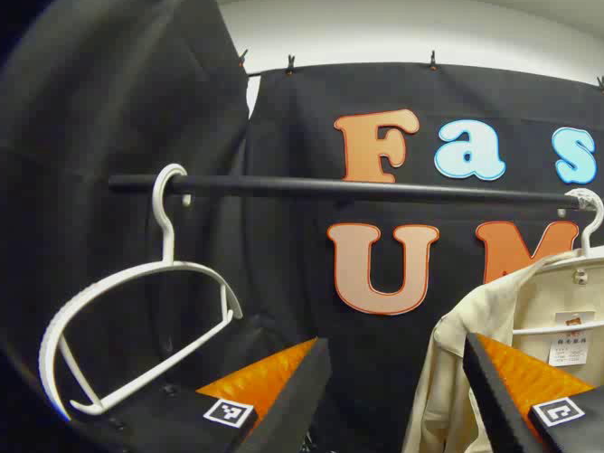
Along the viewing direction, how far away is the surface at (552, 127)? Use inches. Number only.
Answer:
25.3
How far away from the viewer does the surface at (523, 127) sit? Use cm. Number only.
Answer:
69.2
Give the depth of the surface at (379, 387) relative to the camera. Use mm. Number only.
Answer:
747
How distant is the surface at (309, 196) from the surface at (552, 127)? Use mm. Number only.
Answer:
982
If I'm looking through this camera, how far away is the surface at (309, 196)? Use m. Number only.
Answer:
0.220
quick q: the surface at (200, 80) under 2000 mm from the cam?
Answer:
yes
